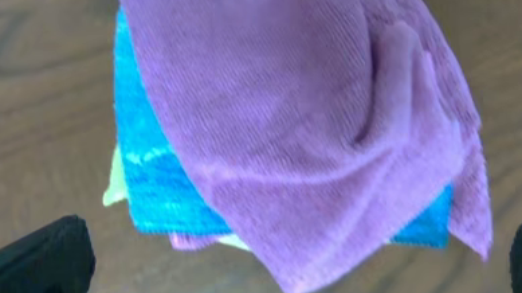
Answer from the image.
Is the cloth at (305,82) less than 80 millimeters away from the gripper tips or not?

no

